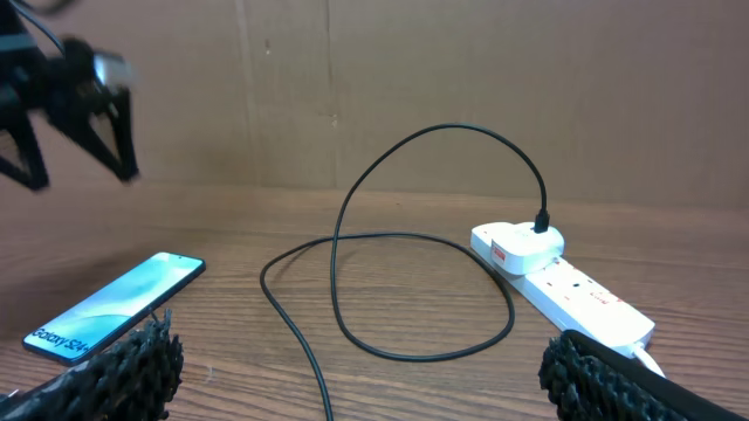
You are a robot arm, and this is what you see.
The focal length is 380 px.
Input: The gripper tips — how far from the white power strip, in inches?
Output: 12.1
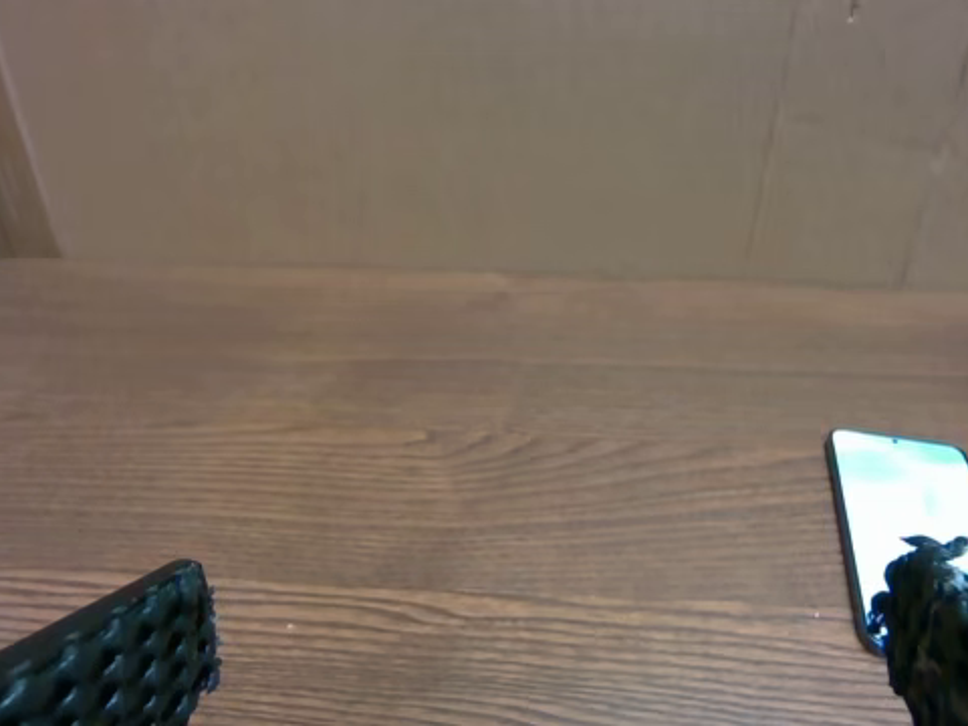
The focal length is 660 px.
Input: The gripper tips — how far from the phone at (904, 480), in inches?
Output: 13.2
